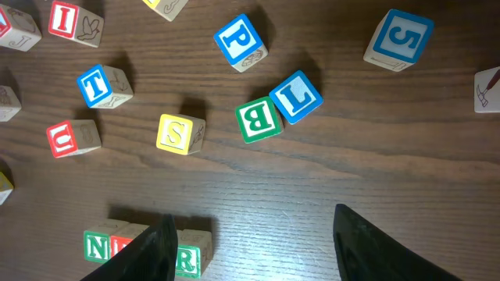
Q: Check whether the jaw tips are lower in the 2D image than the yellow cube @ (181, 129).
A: Yes.
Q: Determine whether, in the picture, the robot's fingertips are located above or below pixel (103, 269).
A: In the picture, the robot's fingertips are above pixel (103, 269).
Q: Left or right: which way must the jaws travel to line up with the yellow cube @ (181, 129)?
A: Pretty sure it's left.
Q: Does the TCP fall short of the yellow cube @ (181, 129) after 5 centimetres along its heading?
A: Yes.
